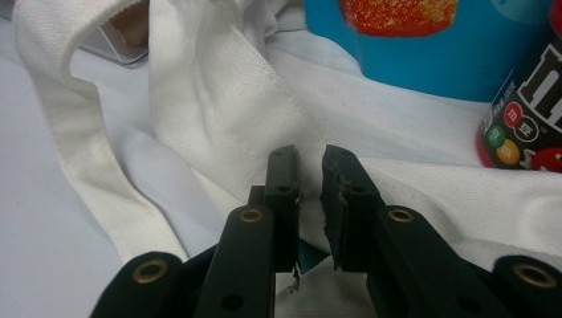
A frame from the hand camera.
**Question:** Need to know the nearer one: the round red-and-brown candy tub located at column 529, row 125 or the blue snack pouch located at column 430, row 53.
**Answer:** round red-and-brown candy tub

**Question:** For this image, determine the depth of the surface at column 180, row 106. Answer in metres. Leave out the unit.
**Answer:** 0.116

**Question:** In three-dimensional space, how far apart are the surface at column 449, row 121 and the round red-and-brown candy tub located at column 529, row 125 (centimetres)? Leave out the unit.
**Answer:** 4.8

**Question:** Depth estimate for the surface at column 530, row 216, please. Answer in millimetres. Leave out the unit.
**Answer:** 87

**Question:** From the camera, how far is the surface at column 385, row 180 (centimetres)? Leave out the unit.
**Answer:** 10.0

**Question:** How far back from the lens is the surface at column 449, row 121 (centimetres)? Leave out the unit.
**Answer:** 14.5

